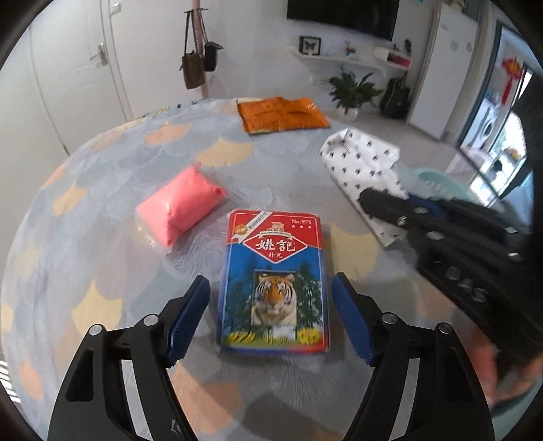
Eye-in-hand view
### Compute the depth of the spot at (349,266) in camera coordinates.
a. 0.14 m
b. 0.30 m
a

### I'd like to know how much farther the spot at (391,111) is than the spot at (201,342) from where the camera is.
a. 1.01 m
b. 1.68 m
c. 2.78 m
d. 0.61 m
b

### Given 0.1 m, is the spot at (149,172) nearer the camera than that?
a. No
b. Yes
a

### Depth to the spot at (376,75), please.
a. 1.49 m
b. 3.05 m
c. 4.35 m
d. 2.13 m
a

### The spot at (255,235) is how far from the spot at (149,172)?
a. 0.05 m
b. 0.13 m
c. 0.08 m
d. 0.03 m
b

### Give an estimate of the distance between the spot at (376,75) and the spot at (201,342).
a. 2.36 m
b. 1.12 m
a

